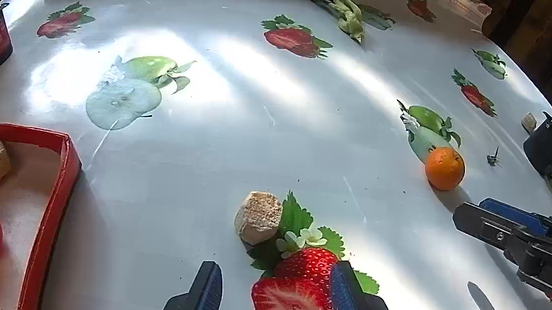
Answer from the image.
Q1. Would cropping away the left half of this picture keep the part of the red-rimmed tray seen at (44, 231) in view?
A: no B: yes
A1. A

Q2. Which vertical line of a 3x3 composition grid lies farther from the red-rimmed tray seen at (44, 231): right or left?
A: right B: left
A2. A

